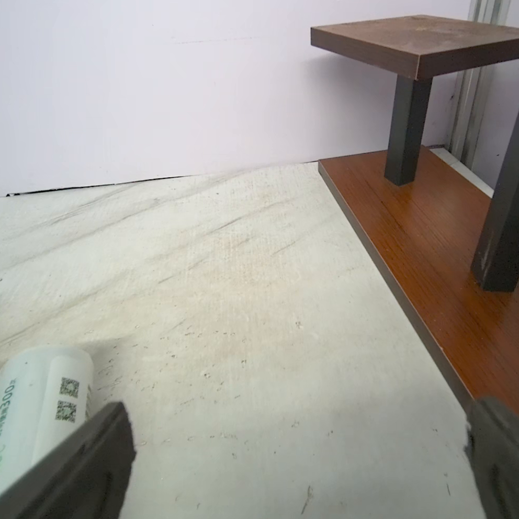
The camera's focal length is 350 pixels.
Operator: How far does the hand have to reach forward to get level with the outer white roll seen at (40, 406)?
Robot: Roughly 66 mm.
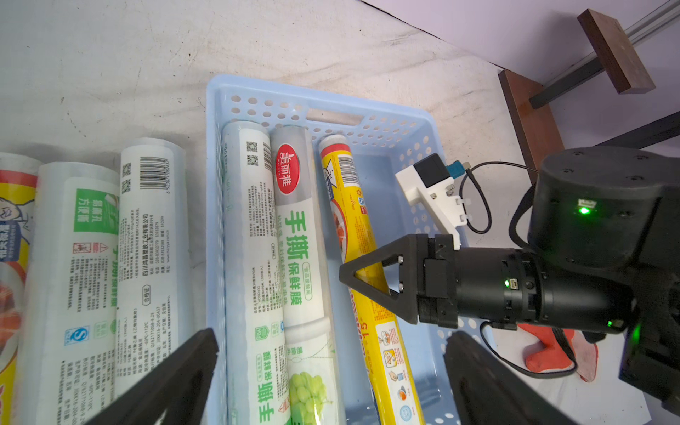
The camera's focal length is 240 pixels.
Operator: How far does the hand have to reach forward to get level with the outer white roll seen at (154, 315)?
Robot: Roughly 58 mm.
